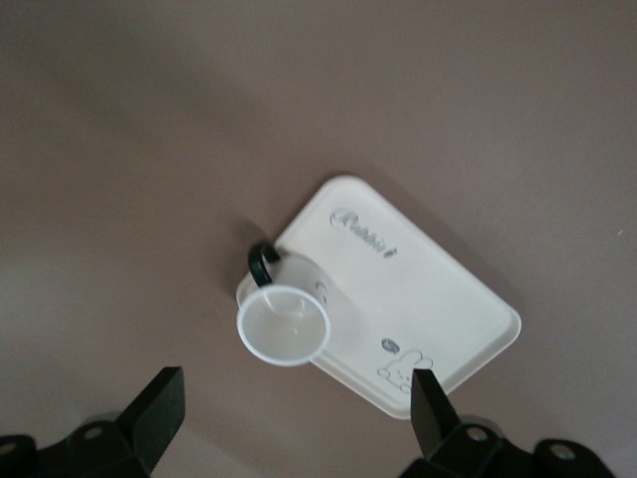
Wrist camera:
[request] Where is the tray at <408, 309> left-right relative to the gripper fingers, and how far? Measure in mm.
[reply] 117 millimetres right.
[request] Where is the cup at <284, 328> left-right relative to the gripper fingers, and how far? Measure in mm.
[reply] 34 millimetres left.
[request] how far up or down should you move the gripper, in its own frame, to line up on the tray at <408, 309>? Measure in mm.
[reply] 47 millimetres down.
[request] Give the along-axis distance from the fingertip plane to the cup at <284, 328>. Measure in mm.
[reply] ~287 millimetres.
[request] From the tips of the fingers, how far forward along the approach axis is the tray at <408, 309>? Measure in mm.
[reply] ~310 millimetres.
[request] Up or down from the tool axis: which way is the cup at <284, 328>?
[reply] Down.
